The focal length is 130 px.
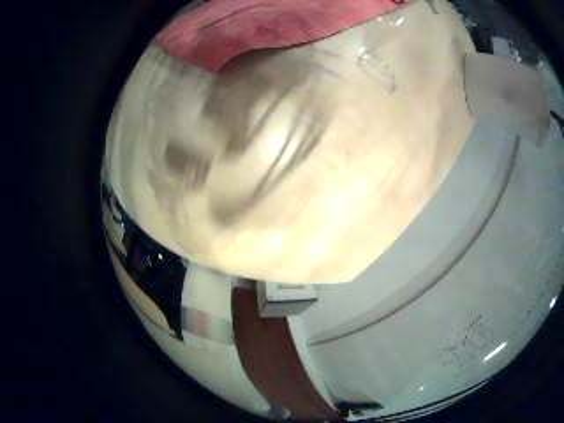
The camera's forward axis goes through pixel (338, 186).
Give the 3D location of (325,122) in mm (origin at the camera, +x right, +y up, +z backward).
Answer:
(-12, 60, -116)

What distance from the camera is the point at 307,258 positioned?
202 millimetres

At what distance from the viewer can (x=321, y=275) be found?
0.827ft

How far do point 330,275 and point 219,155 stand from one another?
0.998 feet

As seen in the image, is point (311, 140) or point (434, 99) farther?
point (434, 99)

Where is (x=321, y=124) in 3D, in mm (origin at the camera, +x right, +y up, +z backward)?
(-15, 58, -115)

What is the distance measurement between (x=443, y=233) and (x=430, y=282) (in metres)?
0.257

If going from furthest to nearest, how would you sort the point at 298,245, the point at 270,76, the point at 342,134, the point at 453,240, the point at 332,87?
the point at 453,240
the point at 298,245
the point at 342,134
the point at 332,87
the point at 270,76

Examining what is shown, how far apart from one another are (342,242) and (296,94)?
0.215 m

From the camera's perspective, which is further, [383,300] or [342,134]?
[383,300]

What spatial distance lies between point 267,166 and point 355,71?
4.86 inches

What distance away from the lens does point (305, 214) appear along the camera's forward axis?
0.157 meters

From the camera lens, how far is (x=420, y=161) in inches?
7.70

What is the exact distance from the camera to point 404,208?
0.243 m

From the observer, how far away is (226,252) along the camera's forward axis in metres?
0.137

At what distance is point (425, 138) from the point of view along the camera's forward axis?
0.176 metres

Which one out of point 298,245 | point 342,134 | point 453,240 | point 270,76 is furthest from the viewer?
point 453,240

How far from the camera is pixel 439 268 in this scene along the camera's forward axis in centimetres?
47.1

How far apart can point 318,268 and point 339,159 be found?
0.705 ft

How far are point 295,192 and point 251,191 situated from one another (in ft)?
0.151

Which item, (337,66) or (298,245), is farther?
(298,245)

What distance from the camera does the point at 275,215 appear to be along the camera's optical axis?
0.466 ft

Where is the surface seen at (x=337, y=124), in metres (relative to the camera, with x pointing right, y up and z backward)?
(-0.001, 0.060, -0.121)
